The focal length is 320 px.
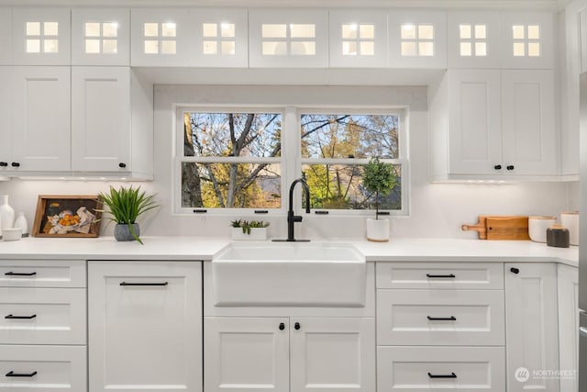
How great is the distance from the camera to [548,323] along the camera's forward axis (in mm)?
1646

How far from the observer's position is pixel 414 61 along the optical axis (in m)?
1.99

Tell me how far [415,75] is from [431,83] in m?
0.22

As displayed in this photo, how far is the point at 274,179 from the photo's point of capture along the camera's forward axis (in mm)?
2418

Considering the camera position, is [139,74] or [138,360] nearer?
[138,360]

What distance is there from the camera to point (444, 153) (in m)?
2.06

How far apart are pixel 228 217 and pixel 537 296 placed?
1.92m

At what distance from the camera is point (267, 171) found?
7.94ft

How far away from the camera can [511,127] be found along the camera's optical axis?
79.1 inches

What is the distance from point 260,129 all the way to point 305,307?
1381mm

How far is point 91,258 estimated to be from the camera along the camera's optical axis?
1646 mm

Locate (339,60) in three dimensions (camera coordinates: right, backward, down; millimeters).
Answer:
(290, -1982, -851)

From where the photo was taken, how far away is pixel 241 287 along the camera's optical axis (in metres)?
1.61

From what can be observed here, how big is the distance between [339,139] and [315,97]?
0.36 meters

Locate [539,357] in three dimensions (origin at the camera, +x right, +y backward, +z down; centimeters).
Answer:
(129, -165, 84)

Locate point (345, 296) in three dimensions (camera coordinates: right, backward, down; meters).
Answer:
(0.27, -1.63, 0.51)

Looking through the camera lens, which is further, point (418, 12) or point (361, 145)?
point (361, 145)

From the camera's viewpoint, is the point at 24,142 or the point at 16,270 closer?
the point at 16,270

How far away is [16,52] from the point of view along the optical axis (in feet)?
6.51

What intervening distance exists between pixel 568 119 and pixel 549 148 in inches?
7.5

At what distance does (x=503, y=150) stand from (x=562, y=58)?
2.26 feet
